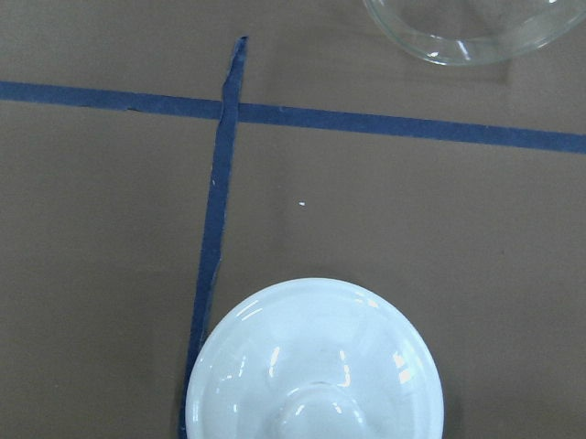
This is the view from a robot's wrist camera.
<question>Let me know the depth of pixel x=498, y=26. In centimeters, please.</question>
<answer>21.4 centimeters</answer>
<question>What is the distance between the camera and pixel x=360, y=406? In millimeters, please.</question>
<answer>184 millimeters</answer>
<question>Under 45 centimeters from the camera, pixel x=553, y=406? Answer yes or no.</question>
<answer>yes</answer>
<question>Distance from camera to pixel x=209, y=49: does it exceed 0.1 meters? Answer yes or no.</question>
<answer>yes</answer>
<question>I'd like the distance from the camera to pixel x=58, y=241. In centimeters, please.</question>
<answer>20.0 centimeters</answer>
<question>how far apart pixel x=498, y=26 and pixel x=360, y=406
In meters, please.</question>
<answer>0.196 meters</answer>
